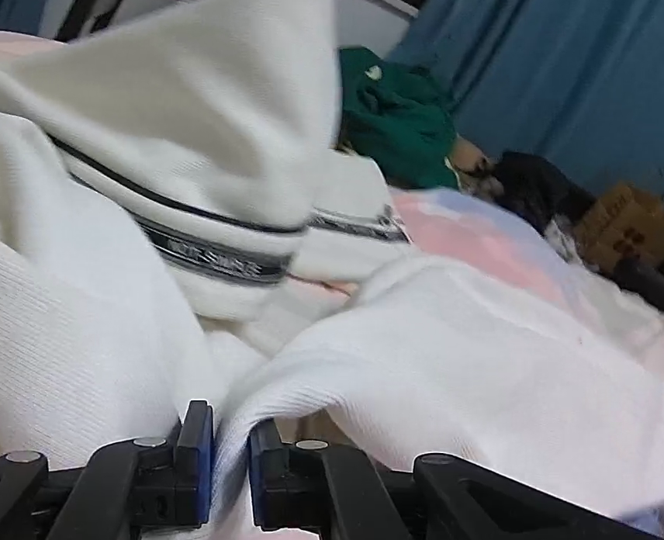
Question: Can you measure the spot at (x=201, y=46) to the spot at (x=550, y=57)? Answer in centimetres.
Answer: 190.5 centimetres.

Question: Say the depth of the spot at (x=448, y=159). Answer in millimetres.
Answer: 1715 millimetres.

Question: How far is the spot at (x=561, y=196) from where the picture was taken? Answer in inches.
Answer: 65.2 inches.

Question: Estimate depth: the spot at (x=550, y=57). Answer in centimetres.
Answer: 185.5 centimetres.

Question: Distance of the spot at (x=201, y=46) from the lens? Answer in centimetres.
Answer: 26.5 centimetres.

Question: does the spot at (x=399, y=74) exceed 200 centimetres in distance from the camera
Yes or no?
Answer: No.

